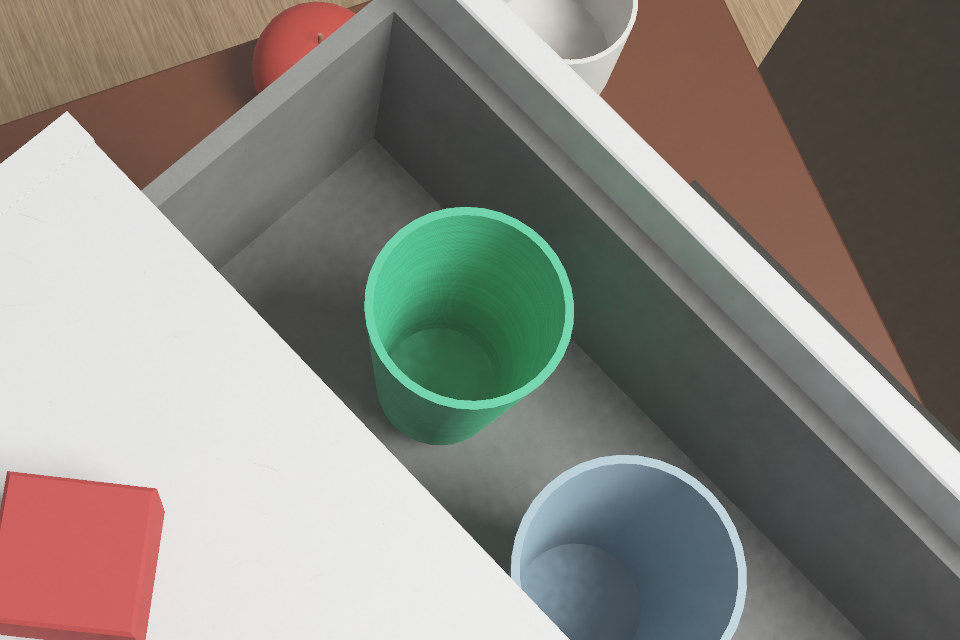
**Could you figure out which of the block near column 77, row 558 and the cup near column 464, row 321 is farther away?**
cup

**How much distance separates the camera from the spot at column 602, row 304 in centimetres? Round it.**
66

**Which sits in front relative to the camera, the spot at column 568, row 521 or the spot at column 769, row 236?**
spot at column 568, row 521

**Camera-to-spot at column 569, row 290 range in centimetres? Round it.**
60

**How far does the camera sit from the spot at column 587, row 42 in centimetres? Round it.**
113

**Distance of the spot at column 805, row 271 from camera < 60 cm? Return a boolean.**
False

